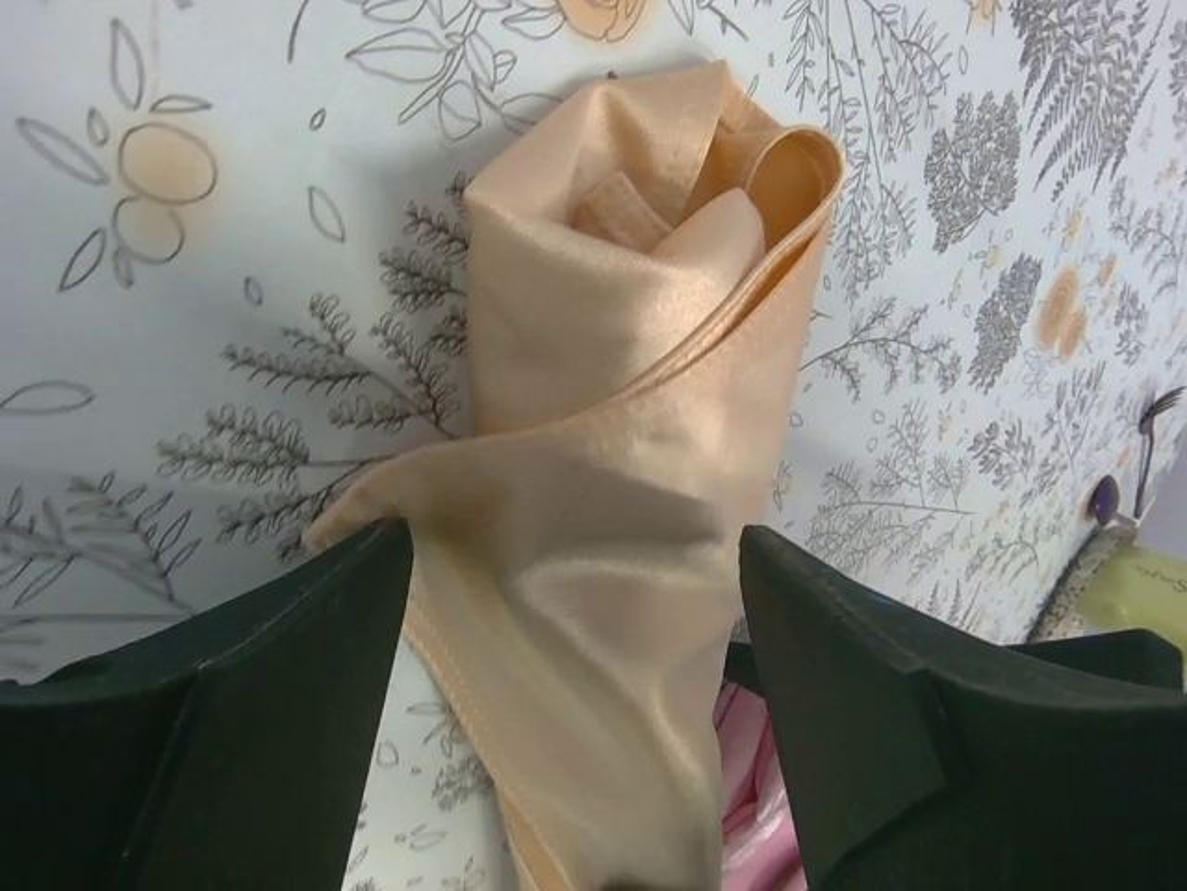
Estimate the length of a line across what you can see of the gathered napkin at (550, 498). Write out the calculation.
Actual span ≈ 17.4 cm
Edges: (499, 797), (622, 80)
Apparent span = sqrt((622 - 499)^2 + (797 - 80)^2) = 727 px
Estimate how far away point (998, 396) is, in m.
0.347
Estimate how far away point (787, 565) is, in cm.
11.9
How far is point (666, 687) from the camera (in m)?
0.164
